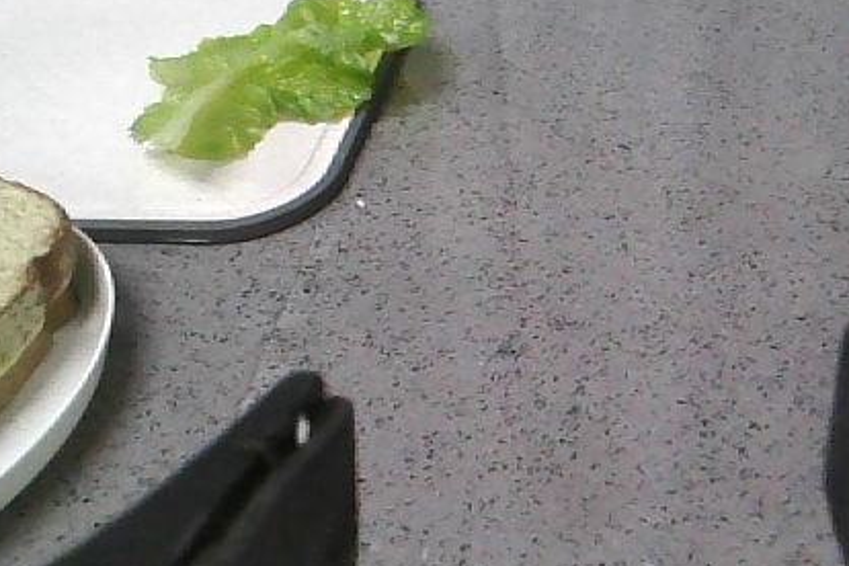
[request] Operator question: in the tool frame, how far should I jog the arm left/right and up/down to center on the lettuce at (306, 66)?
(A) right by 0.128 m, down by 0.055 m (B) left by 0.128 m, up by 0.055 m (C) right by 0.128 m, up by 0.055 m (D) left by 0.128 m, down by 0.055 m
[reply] D
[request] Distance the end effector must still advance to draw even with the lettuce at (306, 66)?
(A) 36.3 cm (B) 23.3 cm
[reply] A
